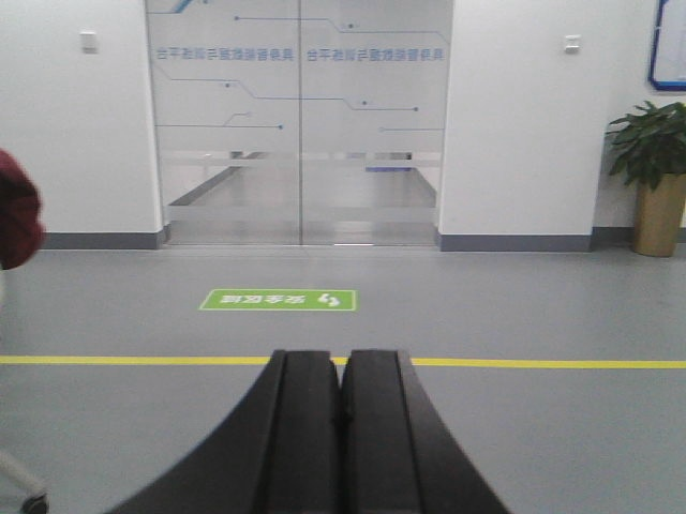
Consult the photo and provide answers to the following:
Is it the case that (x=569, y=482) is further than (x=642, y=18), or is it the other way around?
(x=642, y=18)

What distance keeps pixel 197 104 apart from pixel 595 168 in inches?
97.47

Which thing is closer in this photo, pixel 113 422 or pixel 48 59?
pixel 113 422

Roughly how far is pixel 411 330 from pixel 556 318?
27.10 inches

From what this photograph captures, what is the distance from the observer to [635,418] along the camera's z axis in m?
1.673

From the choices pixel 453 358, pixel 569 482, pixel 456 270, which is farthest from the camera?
pixel 456 270

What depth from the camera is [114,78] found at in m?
3.160

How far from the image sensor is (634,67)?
328.7 cm

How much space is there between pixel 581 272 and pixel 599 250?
52.6 centimetres

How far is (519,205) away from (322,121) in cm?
133.7

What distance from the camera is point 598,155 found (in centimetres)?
323.0

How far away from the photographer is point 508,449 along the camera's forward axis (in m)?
1.527

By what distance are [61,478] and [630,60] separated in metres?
3.609

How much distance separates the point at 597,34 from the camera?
3.062 metres

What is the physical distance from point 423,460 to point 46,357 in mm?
2301

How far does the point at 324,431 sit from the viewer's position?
3.78 inches

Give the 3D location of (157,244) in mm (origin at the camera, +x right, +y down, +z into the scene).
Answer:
(-1148, 66, 3408)

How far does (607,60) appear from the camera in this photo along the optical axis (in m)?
3.096

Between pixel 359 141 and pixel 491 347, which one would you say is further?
pixel 359 141

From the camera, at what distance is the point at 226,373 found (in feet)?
6.313

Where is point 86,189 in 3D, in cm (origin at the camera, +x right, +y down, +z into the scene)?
(-156.2, -28.8, 332.2)

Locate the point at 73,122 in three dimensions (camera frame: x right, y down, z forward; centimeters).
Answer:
(-159.6, -68.6, 322.7)

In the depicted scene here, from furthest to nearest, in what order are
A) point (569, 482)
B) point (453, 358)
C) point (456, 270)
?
point (456, 270)
point (453, 358)
point (569, 482)
